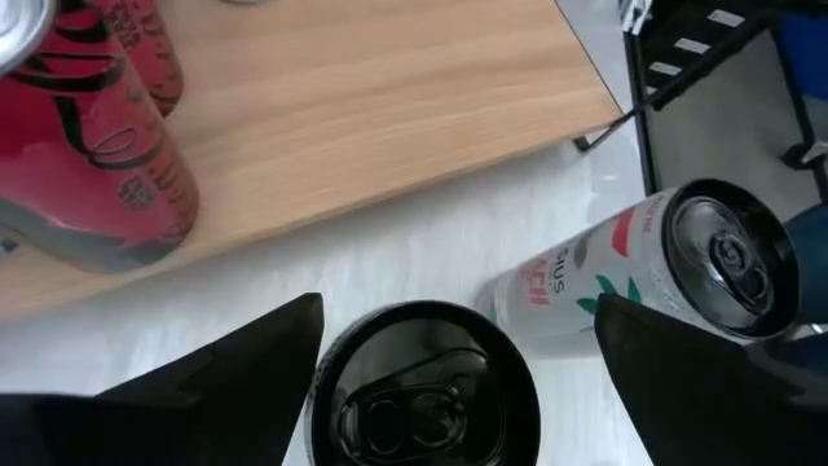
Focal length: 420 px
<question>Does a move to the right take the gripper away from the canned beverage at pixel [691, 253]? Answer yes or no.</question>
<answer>No</answer>
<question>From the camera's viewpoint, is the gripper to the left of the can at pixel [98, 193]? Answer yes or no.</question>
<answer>No</answer>
